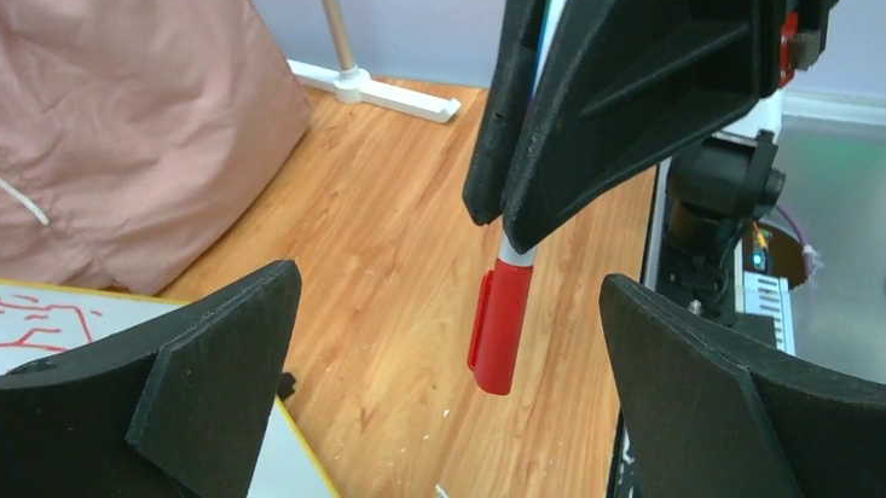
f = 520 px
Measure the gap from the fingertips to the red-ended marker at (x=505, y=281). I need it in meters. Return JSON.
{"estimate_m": 0.017}
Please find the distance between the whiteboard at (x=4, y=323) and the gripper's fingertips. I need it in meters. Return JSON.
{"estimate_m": 0.351}
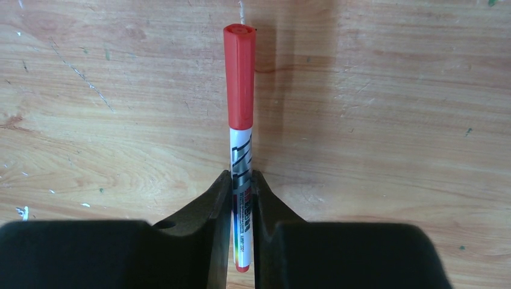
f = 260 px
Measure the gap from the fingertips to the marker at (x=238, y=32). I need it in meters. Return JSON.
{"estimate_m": 0.081}
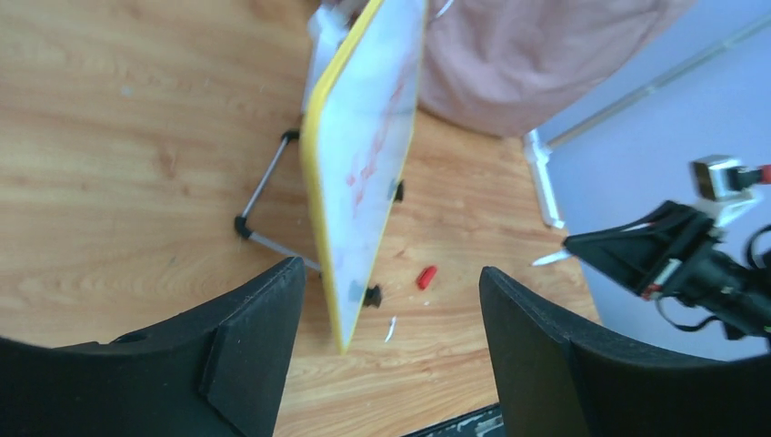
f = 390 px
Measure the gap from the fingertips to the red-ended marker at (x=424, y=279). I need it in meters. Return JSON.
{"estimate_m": 0.365}
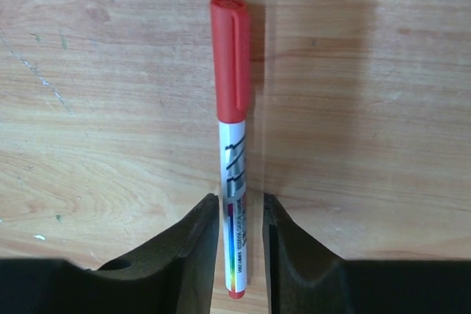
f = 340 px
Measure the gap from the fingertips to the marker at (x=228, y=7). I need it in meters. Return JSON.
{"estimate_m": 0.079}
